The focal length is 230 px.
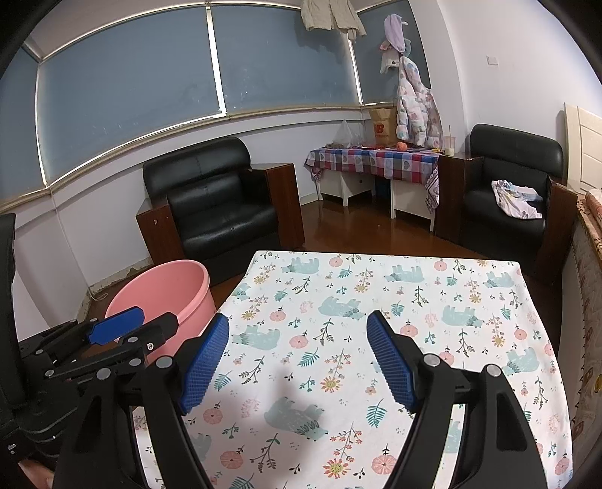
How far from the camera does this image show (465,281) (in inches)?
11.93

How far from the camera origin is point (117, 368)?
0.230 feet

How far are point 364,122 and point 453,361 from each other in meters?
2.730

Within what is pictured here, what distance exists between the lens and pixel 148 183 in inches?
50.07

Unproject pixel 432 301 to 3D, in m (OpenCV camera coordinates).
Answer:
(0.189, 0.066, 0.288)

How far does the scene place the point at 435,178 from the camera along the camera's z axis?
3.869ft

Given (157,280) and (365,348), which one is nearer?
(365,348)

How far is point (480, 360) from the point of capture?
187 mm

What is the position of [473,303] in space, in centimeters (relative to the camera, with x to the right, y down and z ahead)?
(25.2, 7.0, 26.2)

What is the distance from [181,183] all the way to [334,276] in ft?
4.684

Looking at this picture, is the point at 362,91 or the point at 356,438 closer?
the point at 356,438

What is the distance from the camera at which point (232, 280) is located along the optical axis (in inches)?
50.35

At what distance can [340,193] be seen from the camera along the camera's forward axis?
2.073m

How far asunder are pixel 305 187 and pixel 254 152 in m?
0.646

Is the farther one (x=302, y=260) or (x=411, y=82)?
(x=411, y=82)

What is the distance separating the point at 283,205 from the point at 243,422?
1.210 metres

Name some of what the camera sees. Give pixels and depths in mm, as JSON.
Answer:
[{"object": "pink bin", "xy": [165, 286], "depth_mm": 444}]

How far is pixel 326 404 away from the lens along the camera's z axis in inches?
7.72
